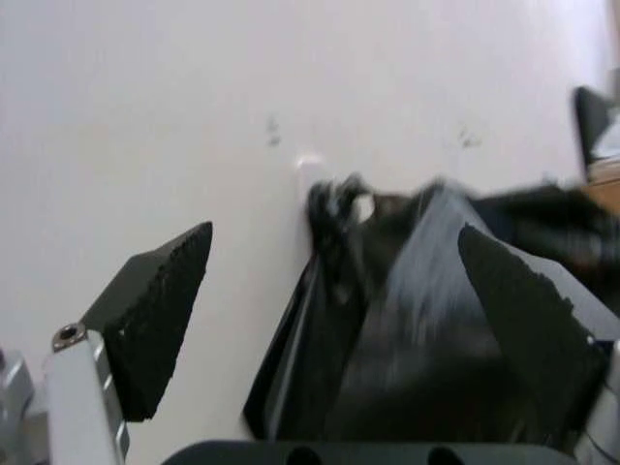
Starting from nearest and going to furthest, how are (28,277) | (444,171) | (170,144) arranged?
(28,277) → (170,144) → (444,171)

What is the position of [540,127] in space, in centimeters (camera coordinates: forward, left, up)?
(118.9, -89.4, 31.1)

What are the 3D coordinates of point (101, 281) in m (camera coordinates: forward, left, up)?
(0.270, 0.177, -0.029)

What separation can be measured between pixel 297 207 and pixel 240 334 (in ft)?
0.47

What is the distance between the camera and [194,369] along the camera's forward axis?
1.015 ft

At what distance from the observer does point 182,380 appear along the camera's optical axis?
30.2 cm

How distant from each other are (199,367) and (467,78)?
2.802 ft

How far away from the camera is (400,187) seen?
57.2cm

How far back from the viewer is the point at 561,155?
1.34 m

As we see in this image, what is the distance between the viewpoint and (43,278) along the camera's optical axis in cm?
24.6

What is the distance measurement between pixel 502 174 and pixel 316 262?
2.536 feet

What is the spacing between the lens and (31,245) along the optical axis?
9.58 inches

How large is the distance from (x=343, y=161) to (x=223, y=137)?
0.20 m

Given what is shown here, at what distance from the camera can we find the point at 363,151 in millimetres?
518

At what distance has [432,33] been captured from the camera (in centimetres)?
72.9

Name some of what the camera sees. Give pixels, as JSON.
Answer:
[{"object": "garbage bag", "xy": [407, 329]}]

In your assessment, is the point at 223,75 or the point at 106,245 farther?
the point at 223,75

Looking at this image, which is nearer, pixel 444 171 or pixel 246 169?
pixel 246 169
